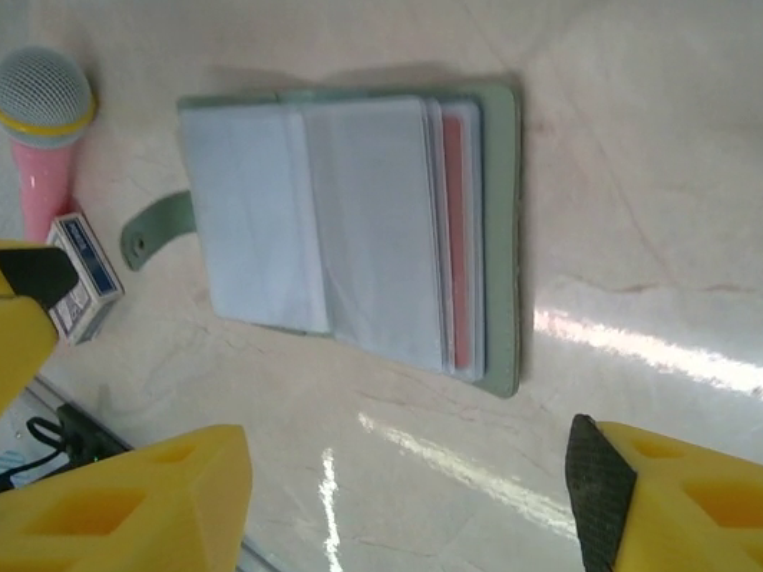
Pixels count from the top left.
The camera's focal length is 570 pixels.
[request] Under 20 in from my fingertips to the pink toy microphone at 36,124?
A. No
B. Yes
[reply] B.
